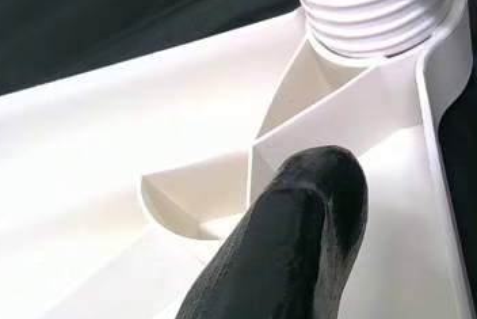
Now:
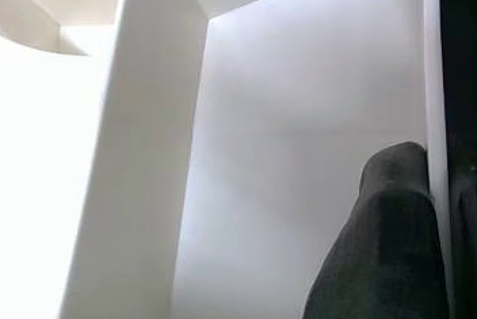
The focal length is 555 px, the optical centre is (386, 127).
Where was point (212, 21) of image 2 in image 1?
hidden
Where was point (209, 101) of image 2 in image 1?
hidden
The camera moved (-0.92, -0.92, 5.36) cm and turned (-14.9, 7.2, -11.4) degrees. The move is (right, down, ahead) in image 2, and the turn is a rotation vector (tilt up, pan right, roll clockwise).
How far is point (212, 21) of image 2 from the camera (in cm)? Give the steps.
In image 1: hidden, so can't triangulate
Estimated depth ≈ 16.5 cm
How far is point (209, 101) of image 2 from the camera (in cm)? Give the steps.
In image 1: hidden, so can't triangulate
Estimated depth ≈ 15.2 cm
